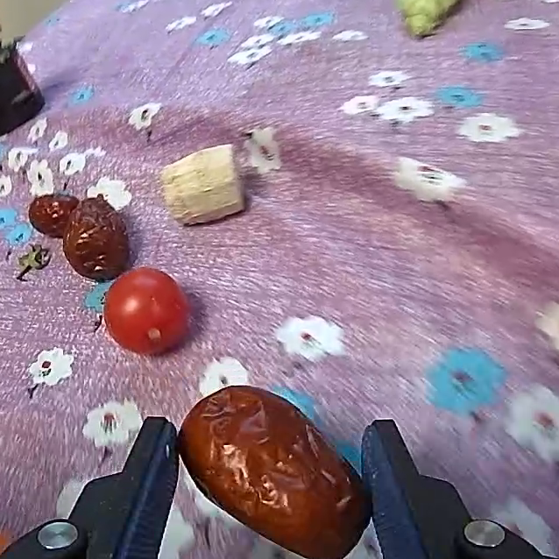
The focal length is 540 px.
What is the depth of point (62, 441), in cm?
17.5
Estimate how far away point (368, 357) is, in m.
0.168
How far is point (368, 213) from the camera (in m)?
0.206
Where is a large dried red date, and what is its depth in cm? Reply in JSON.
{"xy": [274, 473], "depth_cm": 10.5}
